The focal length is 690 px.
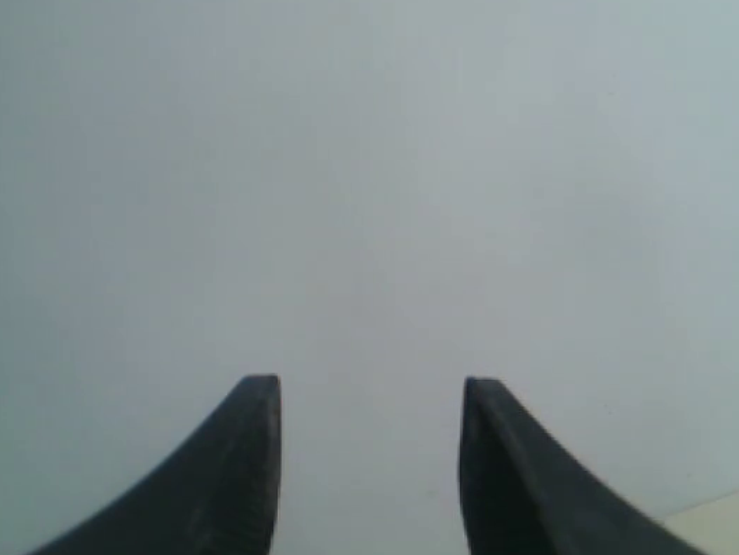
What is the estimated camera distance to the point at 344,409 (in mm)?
762

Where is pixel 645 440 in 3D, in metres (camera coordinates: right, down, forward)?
(0.339, 0.199, 0.865)

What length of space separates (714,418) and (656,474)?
10.0 centimetres

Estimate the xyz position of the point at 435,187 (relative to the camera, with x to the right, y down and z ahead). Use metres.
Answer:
(0.069, -0.095, 0.722)

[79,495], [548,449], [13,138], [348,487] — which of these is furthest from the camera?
[348,487]

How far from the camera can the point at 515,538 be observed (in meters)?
0.087

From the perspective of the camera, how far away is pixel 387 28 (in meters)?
0.673

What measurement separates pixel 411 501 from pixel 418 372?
0.159m

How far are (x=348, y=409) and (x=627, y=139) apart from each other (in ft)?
1.396

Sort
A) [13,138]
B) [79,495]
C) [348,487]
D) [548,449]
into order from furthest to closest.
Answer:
[348,487]
[79,495]
[13,138]
[548,449]

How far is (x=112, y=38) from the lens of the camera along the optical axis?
625mm

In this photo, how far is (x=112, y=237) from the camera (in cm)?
67.0

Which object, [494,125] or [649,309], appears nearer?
[494,125]

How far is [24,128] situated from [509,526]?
2.142 feet

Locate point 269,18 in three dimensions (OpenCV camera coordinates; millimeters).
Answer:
(-95, -247, 649)

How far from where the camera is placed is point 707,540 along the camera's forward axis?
83.6cm

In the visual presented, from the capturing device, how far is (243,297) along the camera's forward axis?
71.0 centimetres

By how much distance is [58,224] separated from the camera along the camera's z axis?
0.655m

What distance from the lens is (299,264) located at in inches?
28.00

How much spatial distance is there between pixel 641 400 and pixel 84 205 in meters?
0.664

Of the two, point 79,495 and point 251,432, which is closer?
point 251,432

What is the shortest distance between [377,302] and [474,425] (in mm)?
630

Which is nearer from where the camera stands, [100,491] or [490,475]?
[490,475]
